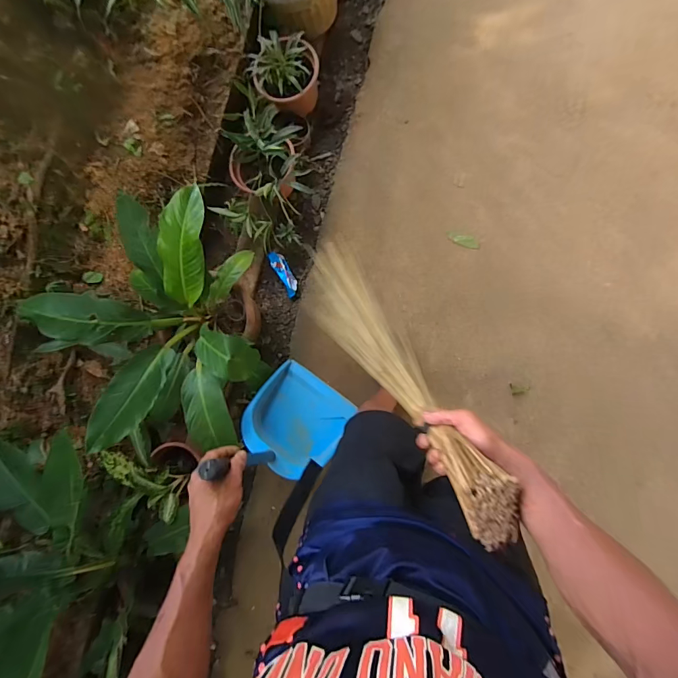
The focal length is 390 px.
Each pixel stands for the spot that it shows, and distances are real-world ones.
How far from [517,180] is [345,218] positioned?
549mm

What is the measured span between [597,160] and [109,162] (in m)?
1.566

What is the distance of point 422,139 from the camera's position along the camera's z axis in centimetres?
129.0

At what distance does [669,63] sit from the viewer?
3.852 feet

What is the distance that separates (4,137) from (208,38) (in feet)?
2.275

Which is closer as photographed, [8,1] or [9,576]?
[8,1]

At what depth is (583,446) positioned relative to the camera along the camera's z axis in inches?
47.94

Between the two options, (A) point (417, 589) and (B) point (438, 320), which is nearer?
(A) point (417, 589)

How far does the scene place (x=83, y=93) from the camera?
1.201 m

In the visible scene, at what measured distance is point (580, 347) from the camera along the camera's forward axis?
1233 mm

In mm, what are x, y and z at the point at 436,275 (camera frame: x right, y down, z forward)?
(321, -209, 1290)

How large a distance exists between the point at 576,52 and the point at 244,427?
1513mm

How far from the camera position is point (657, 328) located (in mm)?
1185

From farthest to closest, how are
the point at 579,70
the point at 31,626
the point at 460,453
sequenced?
the point at 579,70
the point at 31,626
the point at 460,453

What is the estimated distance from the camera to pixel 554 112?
1.235 meters

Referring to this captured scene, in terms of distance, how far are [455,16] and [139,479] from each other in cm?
172.2

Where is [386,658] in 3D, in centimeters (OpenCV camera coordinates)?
(3.6, 24.3, 29.9)

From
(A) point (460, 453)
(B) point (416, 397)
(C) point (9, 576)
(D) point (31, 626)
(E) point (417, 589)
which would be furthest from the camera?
(C) point (9, 576)

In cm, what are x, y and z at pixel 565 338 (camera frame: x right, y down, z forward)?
(71.4, -0.1, 123.9)

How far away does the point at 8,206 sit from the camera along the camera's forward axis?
1118 millimetres

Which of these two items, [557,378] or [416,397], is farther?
[557,378]

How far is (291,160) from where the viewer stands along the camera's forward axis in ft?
3.996

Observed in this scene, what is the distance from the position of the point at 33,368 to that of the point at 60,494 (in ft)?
1.396
